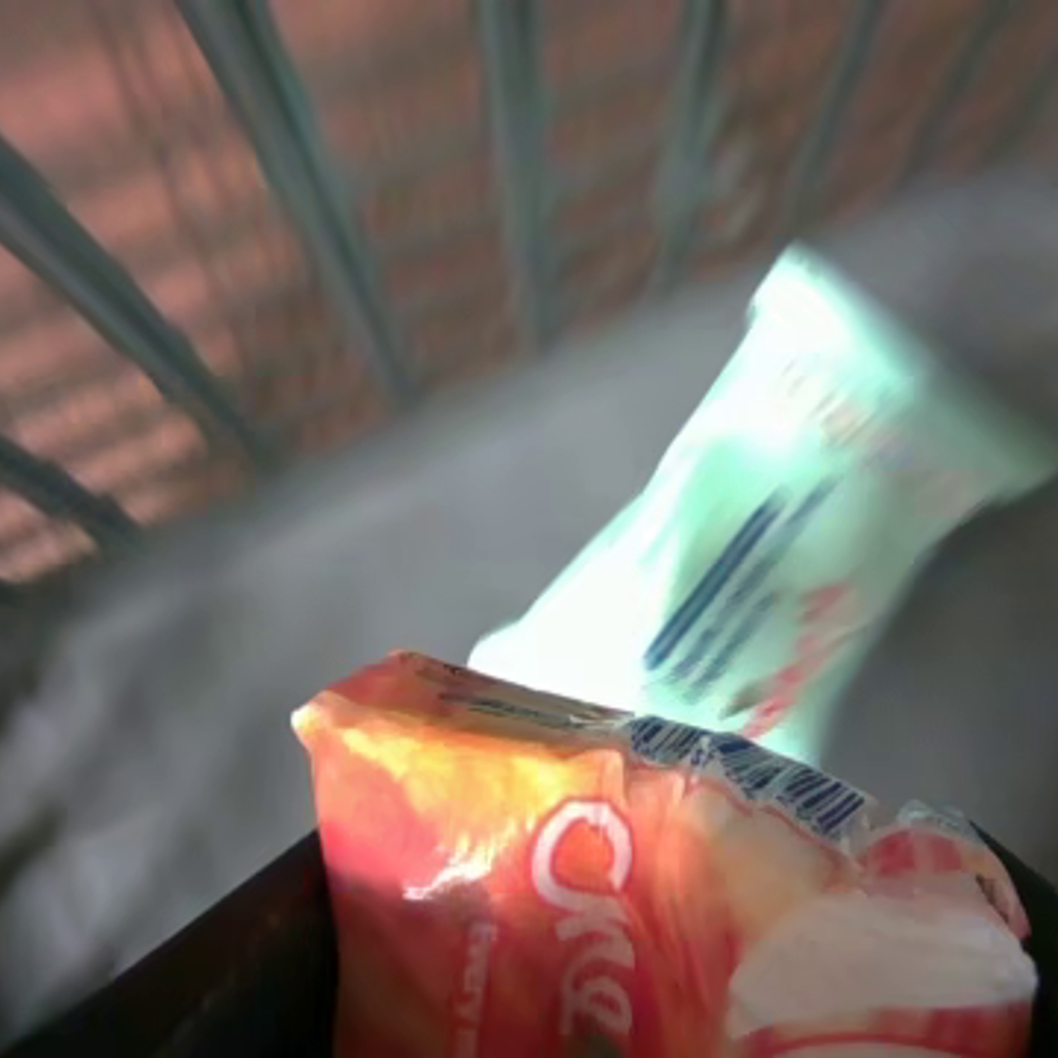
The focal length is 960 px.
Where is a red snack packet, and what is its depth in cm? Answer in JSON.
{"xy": [621, 891], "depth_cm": 7.3}
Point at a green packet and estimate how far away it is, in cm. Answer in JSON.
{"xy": [706, 621], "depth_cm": 22.5}
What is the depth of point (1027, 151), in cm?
26.5
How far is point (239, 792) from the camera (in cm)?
23.2
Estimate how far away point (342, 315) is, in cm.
18.9
